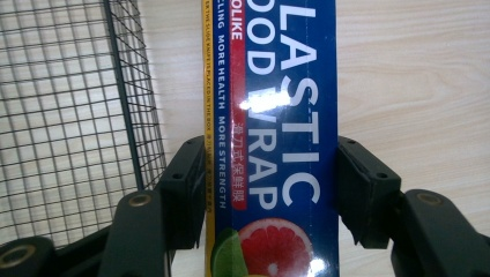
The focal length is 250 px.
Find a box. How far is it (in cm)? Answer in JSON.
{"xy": [269, 37], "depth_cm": 9.1}
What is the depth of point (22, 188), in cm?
20.8
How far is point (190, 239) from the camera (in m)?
0.077
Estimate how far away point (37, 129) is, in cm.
20.5
